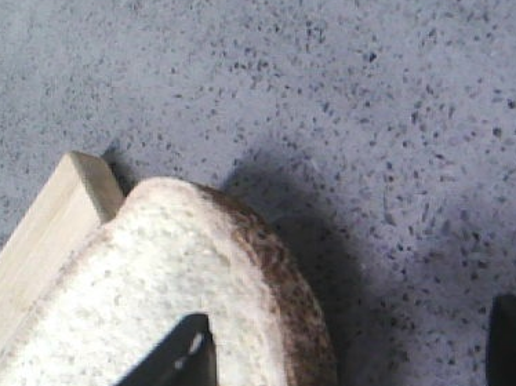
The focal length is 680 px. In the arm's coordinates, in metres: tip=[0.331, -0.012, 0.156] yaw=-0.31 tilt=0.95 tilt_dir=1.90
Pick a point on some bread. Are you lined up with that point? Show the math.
Bread: pixel (180, 251)
Spot straight below the gripper: (502, 369)
Gap right in the image ~ -0.070 m
Gap up in the image ~ 0.033 m
Image right, in the arm's axes = (cos(yaw), sin(yaw)) = (cos(-0.31), sin(-0.31)) = (0.952, -0.305)
Image up, in the arm's axes = (-sin(yaw), cos(yaw)) = (0.305, 0.952)
Move = gap right * image right + gap up * image up = -0.070 * (0.952, -0.305) + 0.033 * (0.305, 0.952) = (-0.057, 0.053) m
Target = tip + move = (0.331, -0.012) + (-0.057, 0.053) = (0.274, 0.041) m
Length of the move = sqrt((-0.057)**2 + 0.053**2) = 0.078 m
Lined up (within 0.02 m)? 0.078 >= 0.02, so no
